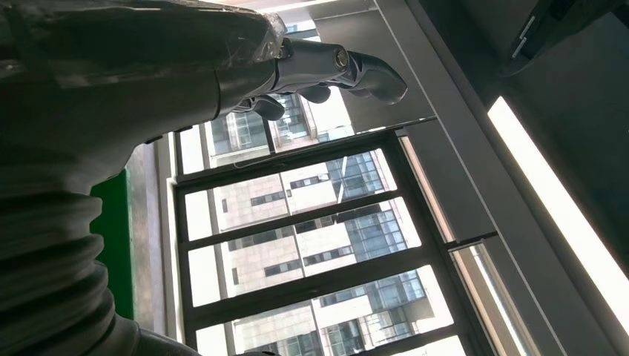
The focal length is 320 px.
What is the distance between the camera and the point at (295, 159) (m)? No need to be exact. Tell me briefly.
I'd say 2.9 metres.
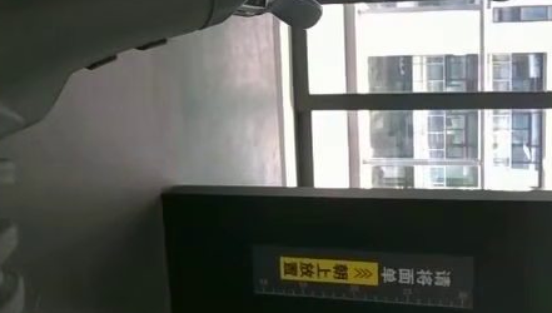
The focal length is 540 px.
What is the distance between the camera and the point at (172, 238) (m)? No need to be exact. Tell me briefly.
I'd say 0.5 metres.
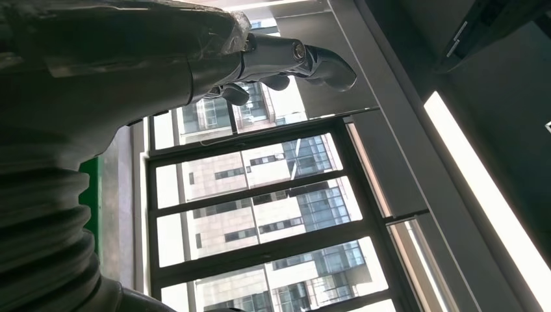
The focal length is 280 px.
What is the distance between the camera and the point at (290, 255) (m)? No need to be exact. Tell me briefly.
I'd say 2.4 metres.
